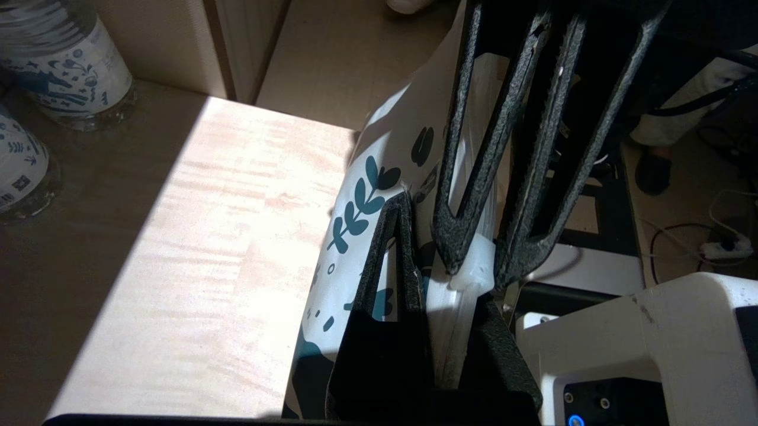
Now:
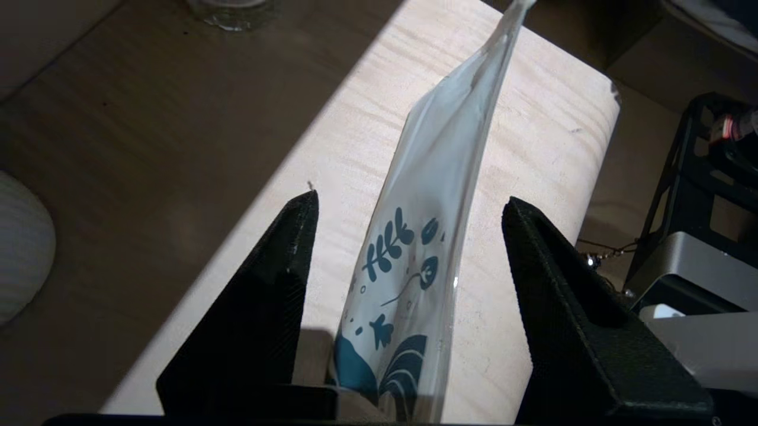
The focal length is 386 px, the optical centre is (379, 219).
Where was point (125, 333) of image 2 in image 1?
out of view
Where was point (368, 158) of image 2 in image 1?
[176, 303]
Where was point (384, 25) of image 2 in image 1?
[173, 164]
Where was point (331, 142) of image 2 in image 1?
[134, 300]
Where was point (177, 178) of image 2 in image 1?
out of view
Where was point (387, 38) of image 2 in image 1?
[178, 176]
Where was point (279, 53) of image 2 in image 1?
[68, 228]
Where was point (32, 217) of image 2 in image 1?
out of view
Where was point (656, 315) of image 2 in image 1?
[526, 324]
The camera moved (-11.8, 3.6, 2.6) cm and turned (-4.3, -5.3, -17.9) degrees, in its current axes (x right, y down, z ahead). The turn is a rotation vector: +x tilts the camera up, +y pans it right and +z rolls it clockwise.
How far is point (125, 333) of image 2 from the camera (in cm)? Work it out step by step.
Same point in image 1: out of view, so can't triangulate
Depth by eye ≈ 19.4 cm
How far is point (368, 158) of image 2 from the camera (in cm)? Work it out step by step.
Same point in image 1: (176, 303)
Lens distortion: small
With the camera's turn undone = (176, 303) rotated by (4.3, 5.3, 17.9) degrees = (210, 213)
Shift in x = 210 - 368 = -158 px
Pixels from centre = 210 - 379 = -169 px
Depth = (focal length * move right - pixels from centre * move ahead) / shift = (386 * (-11.8) - (-169) * 2.6) / (-158) = (-4554.8 - (-439.4)) / (-158) = -4115.4 / (-158) = 26.0 cm
